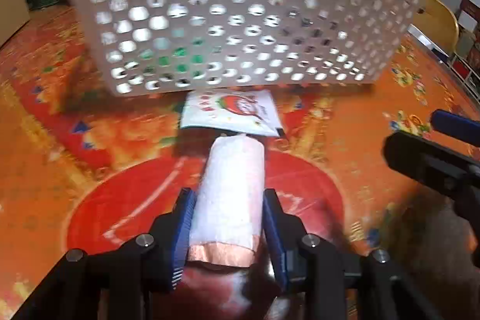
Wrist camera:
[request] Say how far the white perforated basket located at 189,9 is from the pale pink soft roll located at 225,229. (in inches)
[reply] 4.7 in
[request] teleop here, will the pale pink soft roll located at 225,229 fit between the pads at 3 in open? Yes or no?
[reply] Yes
